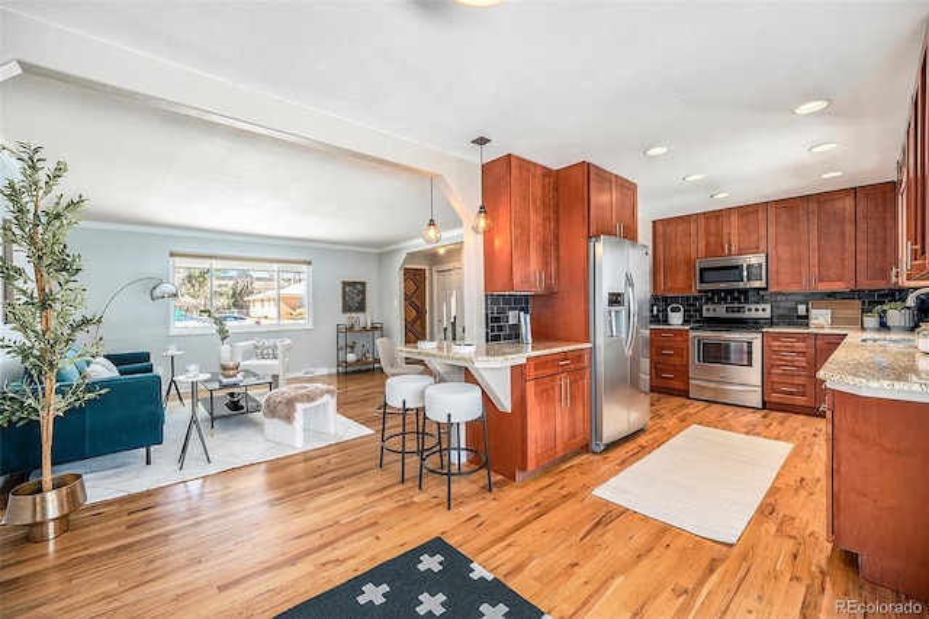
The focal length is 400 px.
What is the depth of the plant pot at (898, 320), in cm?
398.4
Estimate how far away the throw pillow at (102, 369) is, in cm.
381.8
